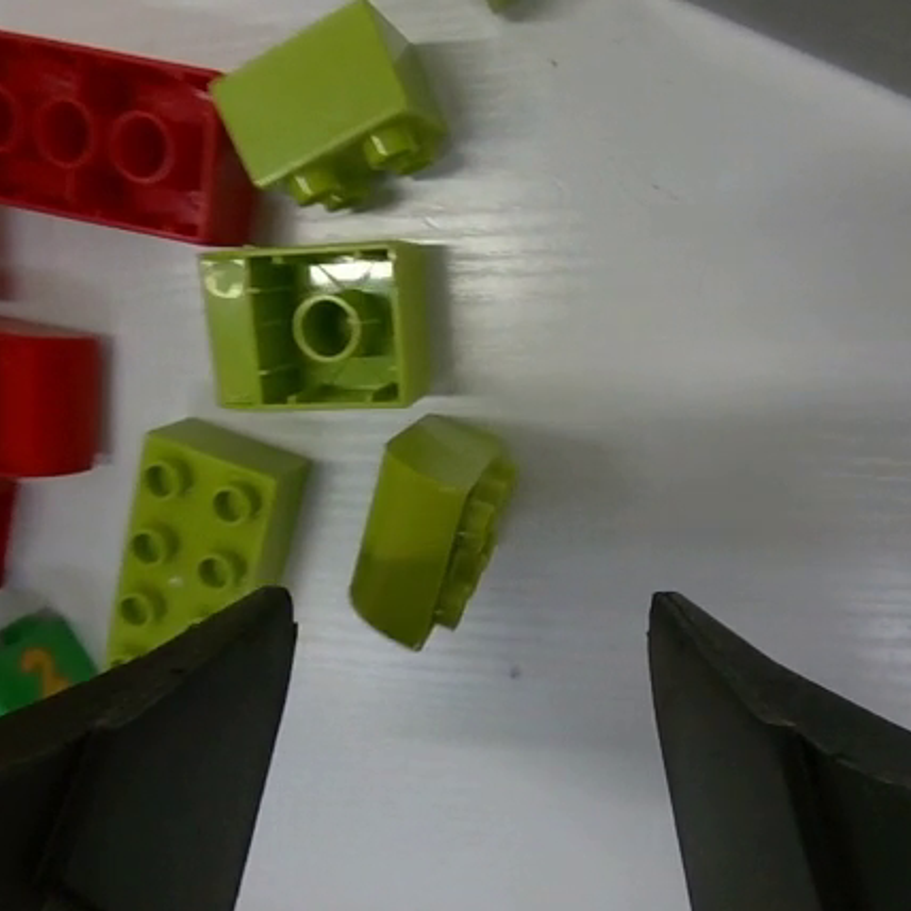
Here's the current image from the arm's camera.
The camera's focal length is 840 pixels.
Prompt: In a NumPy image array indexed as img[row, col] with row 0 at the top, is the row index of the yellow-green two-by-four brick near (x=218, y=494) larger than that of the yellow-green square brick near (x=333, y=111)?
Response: yes

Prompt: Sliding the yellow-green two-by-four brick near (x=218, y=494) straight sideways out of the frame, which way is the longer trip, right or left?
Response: right

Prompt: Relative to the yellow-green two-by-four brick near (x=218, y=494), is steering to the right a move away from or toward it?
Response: away from

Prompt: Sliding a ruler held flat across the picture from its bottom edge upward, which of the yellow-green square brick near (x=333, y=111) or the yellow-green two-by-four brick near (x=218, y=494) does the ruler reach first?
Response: the yellow-green two-by-four brick

